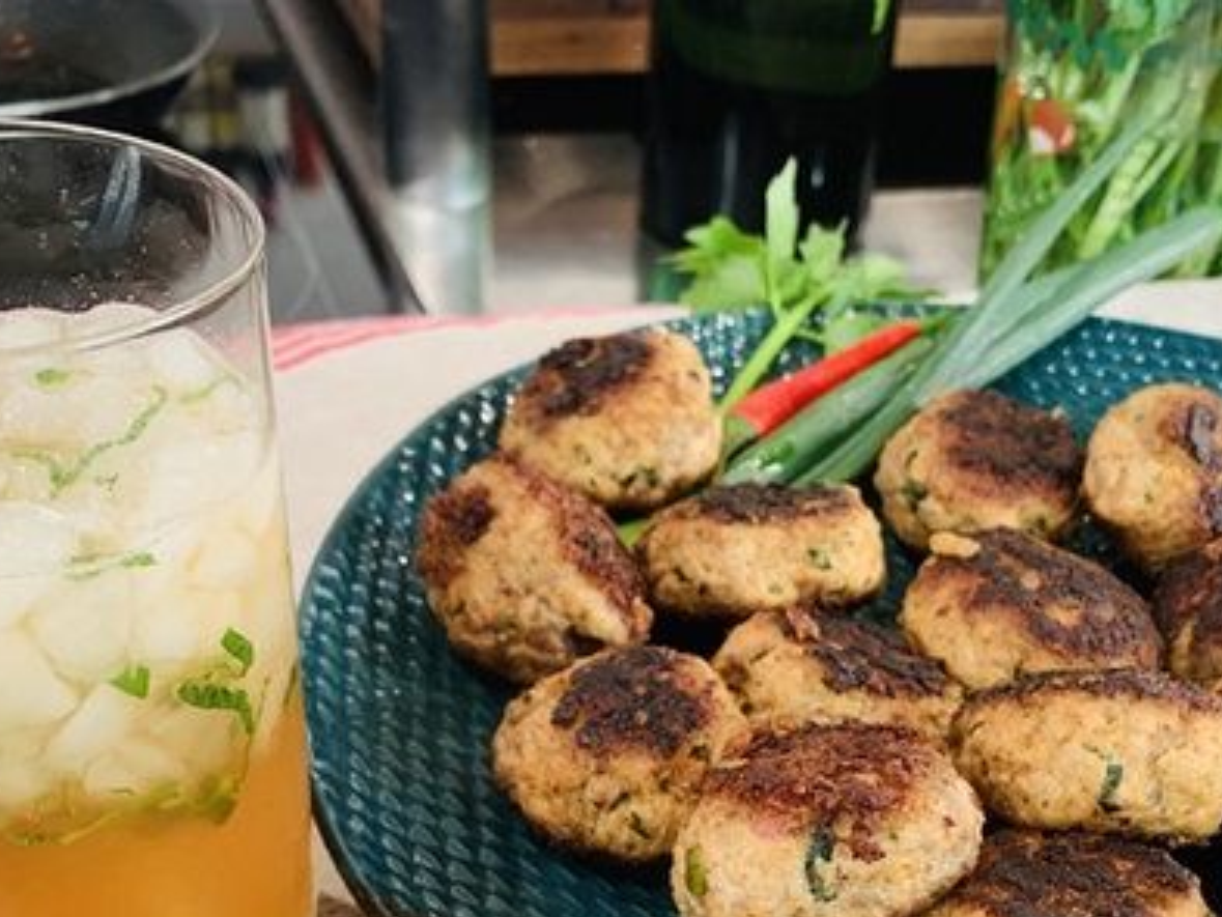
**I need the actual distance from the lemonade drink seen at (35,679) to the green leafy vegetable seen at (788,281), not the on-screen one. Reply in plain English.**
The distance separating the lemonade drink seen at (35,679) and the green leafy vegetable seen at (788,281) is roughly 0.269 meters.

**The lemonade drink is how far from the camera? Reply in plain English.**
The distance between the lens and the lemonade drink is 0.437 meters.

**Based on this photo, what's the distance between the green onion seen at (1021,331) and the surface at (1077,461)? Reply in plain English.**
From the green onion seen at (1021,331) to the surface at (1077,461) it is 0.053 meters.

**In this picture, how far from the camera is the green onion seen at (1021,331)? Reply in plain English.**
The range from the camera to the green onion seen at (1021,331) is 0.633 meters.

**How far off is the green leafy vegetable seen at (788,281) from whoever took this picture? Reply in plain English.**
In this image, the depth of the green leafy vegetable seen at (788,281) is roughly 0.664 meters.

